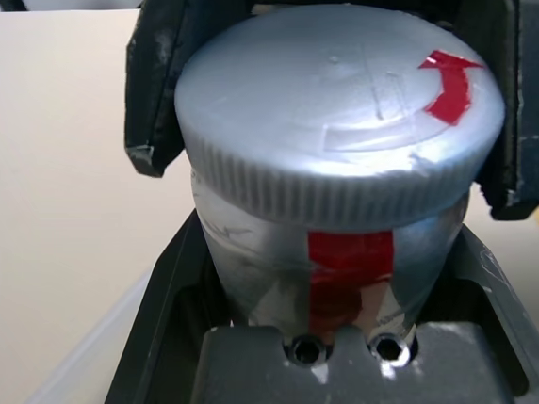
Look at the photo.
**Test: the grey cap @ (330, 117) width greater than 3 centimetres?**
Yes

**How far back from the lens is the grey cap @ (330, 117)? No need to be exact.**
About 0.06 metres

